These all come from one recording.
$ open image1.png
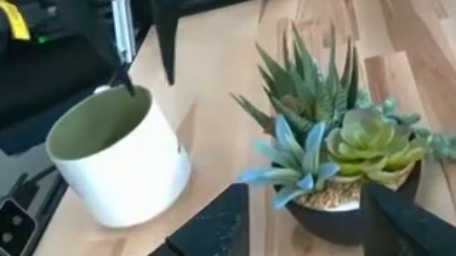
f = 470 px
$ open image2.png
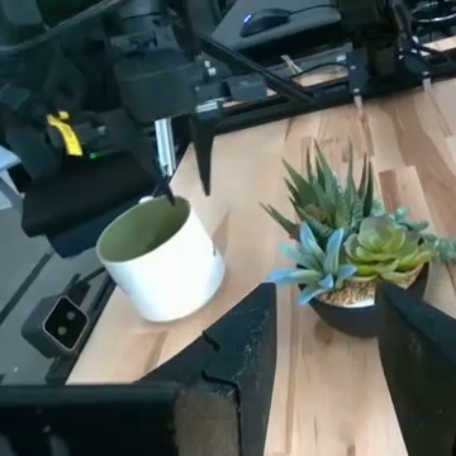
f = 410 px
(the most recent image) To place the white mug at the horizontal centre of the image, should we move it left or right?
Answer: right
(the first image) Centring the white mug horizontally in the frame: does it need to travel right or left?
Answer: right
